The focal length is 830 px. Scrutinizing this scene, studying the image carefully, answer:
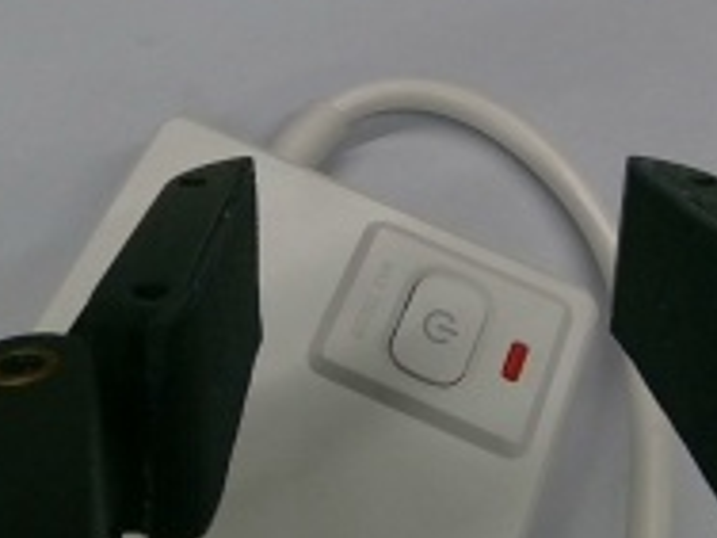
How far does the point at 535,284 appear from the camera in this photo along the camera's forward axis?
14.2cm

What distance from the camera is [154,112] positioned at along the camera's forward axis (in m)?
0.177

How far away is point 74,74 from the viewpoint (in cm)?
17.9

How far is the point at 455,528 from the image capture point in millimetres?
129

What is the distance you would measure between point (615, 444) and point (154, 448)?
107 mm

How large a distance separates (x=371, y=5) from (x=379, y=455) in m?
0.108

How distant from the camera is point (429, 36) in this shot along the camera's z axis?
0.616 ft

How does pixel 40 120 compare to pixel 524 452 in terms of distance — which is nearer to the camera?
pixel 524 452

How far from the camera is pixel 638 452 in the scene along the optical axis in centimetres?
15.4

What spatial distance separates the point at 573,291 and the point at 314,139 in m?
0.062

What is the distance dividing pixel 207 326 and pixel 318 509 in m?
0.057

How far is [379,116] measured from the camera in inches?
7.05

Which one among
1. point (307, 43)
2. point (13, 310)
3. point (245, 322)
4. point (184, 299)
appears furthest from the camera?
point (307, 43)

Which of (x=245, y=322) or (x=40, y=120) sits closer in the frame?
(x=245, y=322)

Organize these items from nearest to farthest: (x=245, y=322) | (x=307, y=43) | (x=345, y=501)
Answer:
(x=245, y=322) < (x=345, y=501) < (x=307, y=43)

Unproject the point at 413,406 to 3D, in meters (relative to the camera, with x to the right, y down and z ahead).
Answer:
(0.009, 0.022, 0.134)

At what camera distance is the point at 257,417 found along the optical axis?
133 mm

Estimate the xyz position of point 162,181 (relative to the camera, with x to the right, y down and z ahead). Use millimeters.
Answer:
(-34, -15, 145)

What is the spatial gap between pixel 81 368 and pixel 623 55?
156 millimetres

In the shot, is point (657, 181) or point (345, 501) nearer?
point (657, 181)

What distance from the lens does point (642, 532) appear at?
149mm

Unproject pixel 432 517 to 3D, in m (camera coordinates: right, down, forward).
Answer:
(0.011, 0.038, 0.129)

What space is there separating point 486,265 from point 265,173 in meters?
0.042
